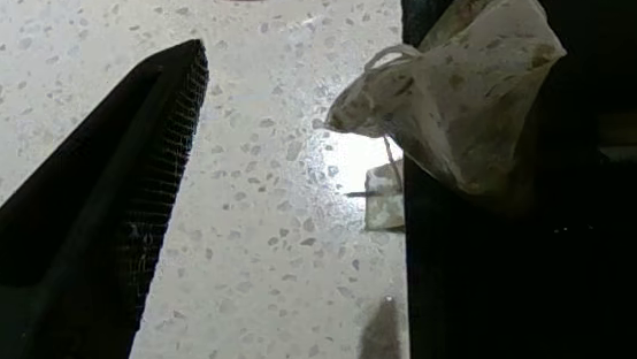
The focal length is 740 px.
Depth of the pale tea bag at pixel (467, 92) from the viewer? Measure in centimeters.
11.7

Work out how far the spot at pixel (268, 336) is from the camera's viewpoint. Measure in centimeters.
22.6

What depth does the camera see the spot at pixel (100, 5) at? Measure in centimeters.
26.1

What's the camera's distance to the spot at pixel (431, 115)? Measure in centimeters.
12.2

